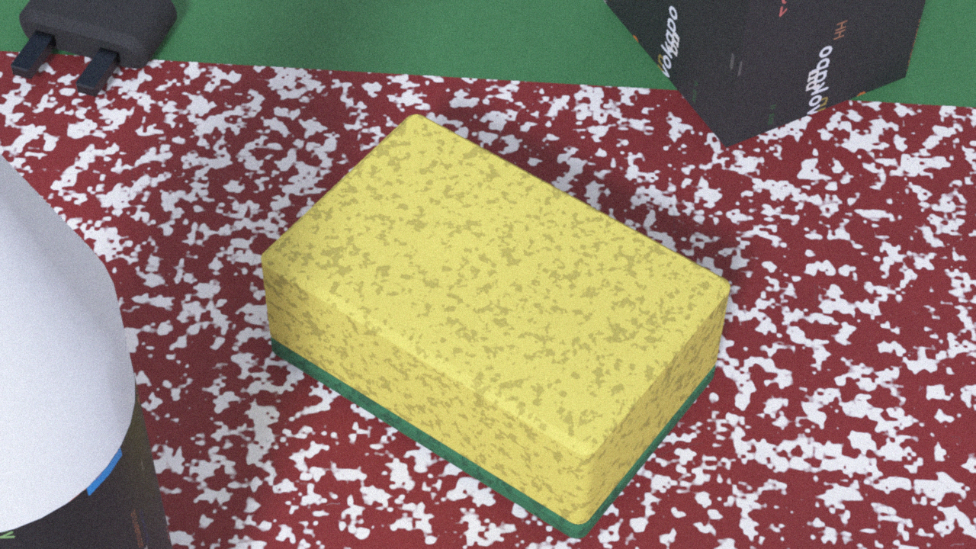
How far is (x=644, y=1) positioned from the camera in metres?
0.57

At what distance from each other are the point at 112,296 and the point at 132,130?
0.23 metres

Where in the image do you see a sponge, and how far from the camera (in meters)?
(495, 320), 0.467 meters

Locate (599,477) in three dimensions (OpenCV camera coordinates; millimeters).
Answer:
(27, 50, 458)

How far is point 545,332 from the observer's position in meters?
0.47

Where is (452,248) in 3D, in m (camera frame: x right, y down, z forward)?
(-0.009, -0.007, 0.482)

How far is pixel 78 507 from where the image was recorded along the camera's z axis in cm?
34.7

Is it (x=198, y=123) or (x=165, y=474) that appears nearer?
(x=165, y=474)

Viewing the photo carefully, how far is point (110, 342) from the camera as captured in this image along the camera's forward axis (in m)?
0.34

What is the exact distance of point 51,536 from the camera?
347mm

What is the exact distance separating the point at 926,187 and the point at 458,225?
0.15 meters

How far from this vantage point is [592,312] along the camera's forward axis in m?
0.47

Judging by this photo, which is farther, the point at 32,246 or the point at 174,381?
the point at 174,381

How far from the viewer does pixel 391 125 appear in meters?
0.57

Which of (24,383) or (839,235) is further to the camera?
(839,235)

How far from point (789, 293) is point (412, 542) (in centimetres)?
13.3

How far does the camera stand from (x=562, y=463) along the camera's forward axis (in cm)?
45.2
